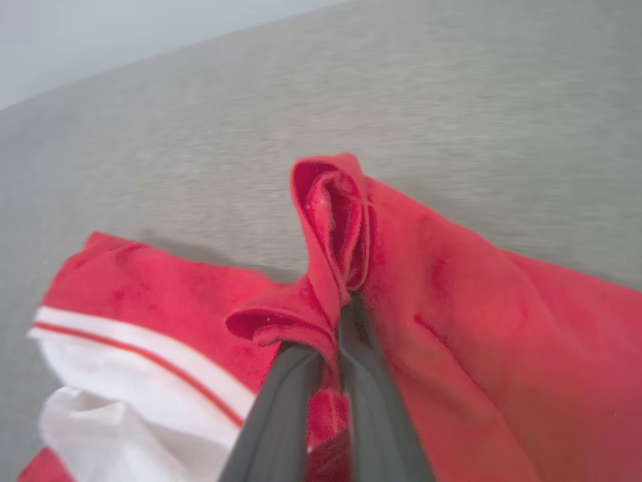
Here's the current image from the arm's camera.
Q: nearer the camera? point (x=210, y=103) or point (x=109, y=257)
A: point (x=109, y=257)
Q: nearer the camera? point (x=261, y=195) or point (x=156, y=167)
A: point (x=261, y=195)
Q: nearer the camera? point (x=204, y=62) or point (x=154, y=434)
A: point (x=154, y=434)
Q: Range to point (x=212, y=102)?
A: 26.4 centimetres
